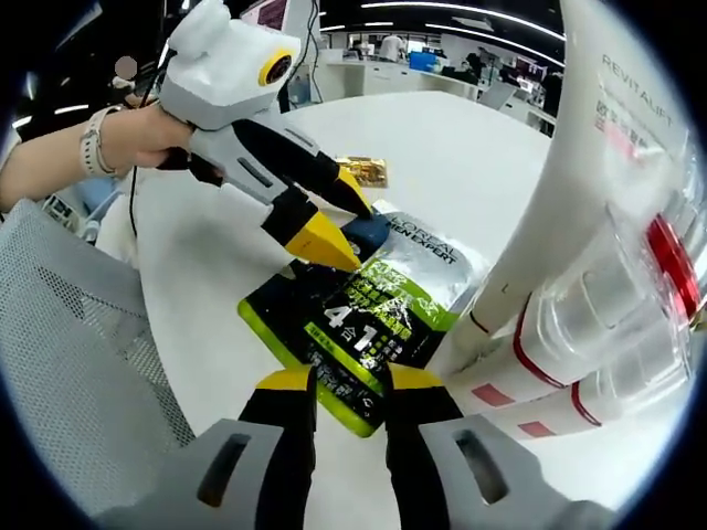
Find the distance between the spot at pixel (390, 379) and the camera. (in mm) Roughly 94 mm
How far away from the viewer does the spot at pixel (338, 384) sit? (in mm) Roughly 116 mm
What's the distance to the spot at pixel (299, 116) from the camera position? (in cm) Roughly 41.7 cm
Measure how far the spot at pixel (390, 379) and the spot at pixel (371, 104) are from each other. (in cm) Roughly 60.1 cm
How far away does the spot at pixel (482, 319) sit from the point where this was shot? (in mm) Roughly 97 mm
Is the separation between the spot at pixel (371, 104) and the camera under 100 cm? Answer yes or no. Yes
